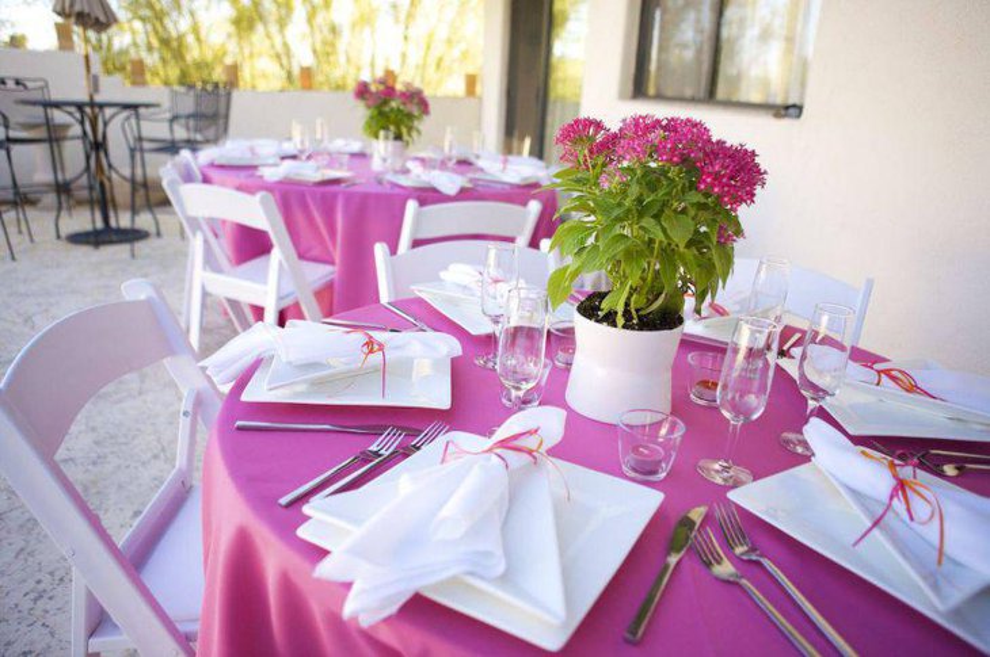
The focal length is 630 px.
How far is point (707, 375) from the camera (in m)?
1.11
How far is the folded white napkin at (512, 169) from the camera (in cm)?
326.7
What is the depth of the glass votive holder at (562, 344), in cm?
124.3
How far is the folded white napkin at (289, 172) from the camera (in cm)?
274.2
